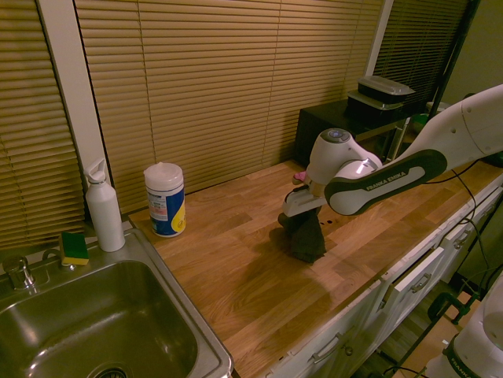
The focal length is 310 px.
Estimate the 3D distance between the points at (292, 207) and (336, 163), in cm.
17.8
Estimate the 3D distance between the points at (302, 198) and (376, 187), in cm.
24.2
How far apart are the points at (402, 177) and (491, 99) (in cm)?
18.4
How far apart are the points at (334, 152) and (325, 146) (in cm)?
2.4
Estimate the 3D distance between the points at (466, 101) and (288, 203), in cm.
45.4
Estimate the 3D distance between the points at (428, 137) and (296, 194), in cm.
35.4
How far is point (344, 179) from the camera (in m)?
0.686
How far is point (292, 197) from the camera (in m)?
0.841
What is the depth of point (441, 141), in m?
0.558
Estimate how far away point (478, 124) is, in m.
0.522
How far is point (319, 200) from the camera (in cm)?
89.2
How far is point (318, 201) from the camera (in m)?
0.893
